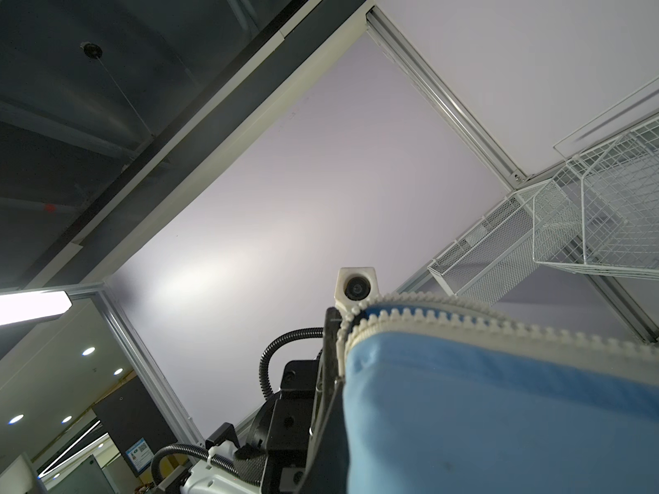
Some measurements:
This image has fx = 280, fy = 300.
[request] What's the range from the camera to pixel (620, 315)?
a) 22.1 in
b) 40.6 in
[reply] a
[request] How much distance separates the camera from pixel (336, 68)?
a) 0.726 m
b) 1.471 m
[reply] a
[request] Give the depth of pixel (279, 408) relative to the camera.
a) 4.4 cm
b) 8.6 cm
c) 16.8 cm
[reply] c
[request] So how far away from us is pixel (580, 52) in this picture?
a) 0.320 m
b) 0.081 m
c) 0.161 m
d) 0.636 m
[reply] a
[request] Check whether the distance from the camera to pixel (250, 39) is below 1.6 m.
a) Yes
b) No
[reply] b
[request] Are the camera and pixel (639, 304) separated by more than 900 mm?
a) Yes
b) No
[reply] b
